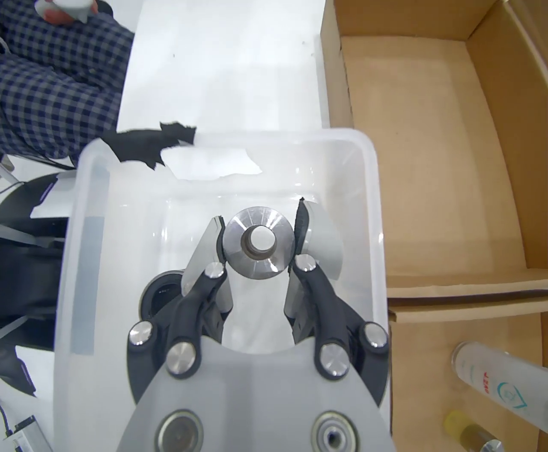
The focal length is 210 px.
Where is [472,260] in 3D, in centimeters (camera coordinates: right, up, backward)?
(20.9, -4.3, -19.3)

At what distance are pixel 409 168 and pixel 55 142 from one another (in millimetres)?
588

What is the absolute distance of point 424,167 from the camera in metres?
0.214

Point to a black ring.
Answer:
(155, 295)

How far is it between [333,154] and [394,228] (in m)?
0.115

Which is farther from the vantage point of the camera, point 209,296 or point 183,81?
point 183,81

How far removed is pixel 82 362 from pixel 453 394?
31.2 cm

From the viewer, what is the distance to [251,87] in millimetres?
251

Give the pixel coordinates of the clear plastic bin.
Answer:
[372, 170]

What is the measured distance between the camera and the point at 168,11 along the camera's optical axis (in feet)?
0.948

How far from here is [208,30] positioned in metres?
0.275

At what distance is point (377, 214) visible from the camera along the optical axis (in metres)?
0.117

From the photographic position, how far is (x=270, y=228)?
0.113 m

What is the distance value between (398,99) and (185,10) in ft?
1.092

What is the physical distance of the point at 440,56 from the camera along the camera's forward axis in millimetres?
239

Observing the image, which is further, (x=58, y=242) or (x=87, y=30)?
(x=58, y=242)

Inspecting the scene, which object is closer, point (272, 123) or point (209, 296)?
point (209, 296)

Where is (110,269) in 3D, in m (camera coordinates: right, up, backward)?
(-0.170, -0.056, -0.216)

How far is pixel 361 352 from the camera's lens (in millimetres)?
65
